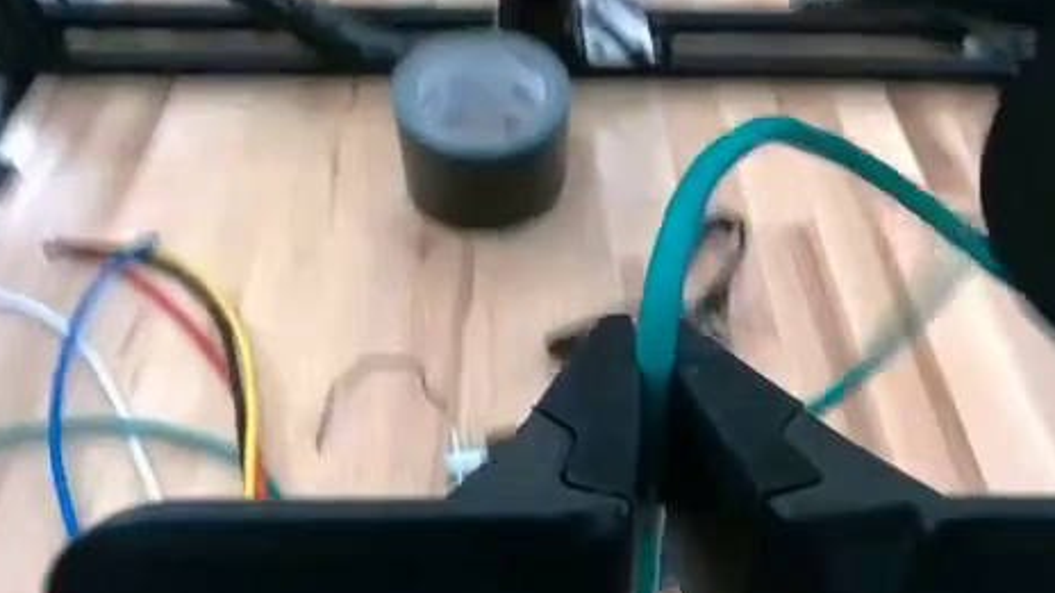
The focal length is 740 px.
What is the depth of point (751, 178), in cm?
50.0
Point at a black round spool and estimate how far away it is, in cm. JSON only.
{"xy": [483, 80], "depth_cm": 44.0}
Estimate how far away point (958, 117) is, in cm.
55.1
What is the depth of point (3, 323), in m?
0.402
